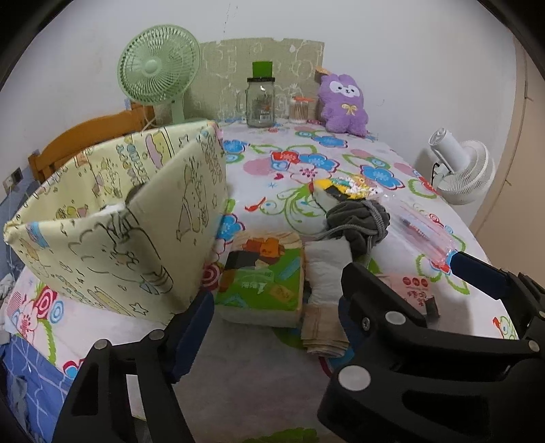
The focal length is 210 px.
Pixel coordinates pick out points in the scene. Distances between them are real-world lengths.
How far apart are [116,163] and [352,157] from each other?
0.385 metres

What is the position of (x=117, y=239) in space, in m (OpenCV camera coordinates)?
(-0.065, 0.000, 0.069)

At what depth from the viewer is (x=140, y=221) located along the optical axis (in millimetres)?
72

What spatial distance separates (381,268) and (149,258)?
18.0 centimetres

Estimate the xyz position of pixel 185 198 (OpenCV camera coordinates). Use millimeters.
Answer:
(-53, -23, 114)

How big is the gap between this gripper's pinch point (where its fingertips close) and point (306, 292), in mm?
32

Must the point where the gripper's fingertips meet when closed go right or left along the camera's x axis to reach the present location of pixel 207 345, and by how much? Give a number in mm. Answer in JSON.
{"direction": "left", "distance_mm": 45}

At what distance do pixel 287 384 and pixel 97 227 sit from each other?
0.435 feet

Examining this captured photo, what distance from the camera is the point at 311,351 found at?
0.118m

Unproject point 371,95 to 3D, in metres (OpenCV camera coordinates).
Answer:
(0.324, -0.480, 0.527)

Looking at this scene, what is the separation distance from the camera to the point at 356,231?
16.8 cm

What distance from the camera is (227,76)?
19.57 inches

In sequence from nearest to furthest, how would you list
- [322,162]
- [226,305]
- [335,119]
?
[226,305] < [322,162] < [335,119]

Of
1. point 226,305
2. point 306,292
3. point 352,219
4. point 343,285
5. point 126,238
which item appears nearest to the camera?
point 126,238

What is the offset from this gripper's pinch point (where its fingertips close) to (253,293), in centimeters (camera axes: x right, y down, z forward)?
(-1.3, -0.1, -0.4)

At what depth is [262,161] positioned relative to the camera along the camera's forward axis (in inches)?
12.99

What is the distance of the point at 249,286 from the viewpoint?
131 mm

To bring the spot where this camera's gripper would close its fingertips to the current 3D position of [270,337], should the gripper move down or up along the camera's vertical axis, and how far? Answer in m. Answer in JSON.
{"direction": "down", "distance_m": 0.032}

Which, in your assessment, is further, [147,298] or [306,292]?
[306,292]

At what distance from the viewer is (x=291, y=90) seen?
1.761 ft

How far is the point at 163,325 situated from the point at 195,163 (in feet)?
0.384

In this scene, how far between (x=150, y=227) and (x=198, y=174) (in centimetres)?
6.7

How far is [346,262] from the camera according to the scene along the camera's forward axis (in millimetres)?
154

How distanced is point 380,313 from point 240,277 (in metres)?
0.095

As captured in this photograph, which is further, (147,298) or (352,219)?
(352,219)

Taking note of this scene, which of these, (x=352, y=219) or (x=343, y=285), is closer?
(x=343, y=285)

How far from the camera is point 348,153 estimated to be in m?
0.377
